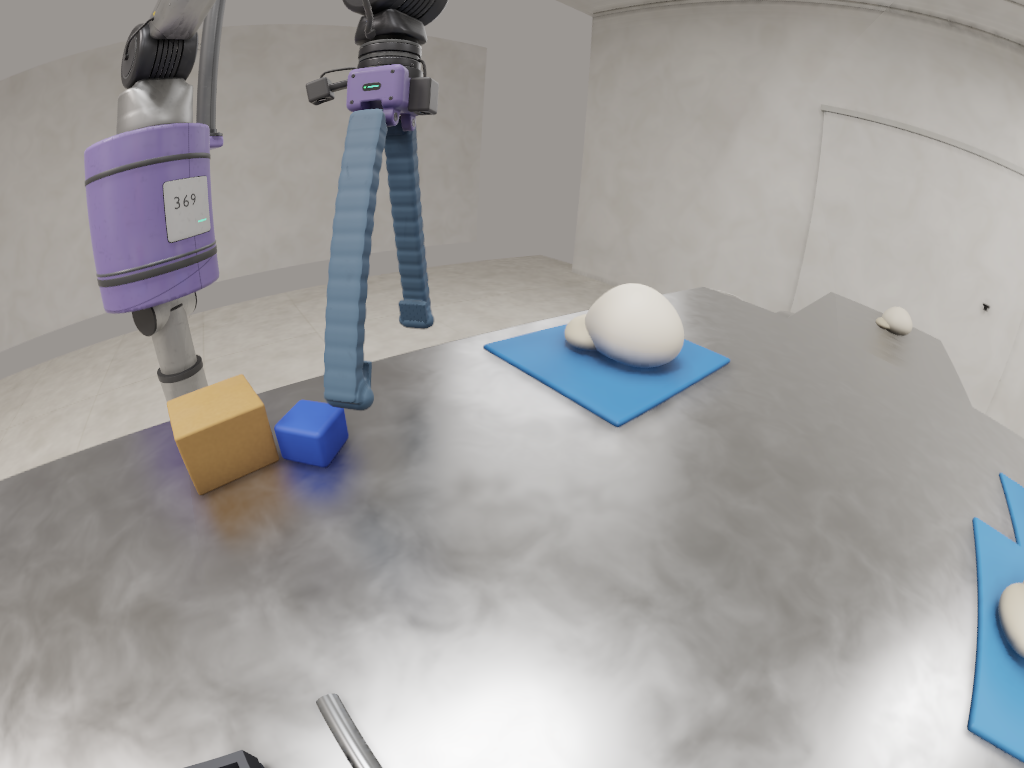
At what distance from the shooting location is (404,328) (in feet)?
9.946

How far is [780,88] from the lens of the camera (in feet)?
7.939

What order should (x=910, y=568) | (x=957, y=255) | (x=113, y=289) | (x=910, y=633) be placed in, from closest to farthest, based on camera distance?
(x=910, y=633) → (x=910, y=568) → (x=113, y=289) → (x=957, y=255)

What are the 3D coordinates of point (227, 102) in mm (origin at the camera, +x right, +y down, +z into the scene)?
(-3424, -3388, 3377)

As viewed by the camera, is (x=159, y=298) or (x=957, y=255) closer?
(x=159, y=298)

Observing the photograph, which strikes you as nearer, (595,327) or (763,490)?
(763,490)

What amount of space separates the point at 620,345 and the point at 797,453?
29.8 cm

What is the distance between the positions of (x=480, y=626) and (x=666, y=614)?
0.140 meters

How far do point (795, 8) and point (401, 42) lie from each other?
4.189m

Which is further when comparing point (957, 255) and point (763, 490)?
point (957, 255)

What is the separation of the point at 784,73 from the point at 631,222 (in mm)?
2293

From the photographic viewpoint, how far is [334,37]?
12.330ft

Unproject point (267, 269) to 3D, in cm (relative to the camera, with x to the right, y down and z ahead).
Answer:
(-322.3, -150.9, 470.9)

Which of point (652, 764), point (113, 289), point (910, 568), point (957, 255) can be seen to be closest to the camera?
point (652, 764)

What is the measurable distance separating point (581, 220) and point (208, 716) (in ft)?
16.733

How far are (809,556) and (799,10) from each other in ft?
14.187

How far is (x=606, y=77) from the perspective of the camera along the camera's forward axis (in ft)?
12.127

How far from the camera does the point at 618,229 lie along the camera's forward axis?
4300mm

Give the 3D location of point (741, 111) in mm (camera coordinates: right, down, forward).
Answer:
(2062, -2449, 2790)

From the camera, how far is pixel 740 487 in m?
0.400

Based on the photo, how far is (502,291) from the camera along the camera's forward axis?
4.034 m

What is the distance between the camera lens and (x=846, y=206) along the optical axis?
2.361 m

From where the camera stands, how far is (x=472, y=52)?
5015mm
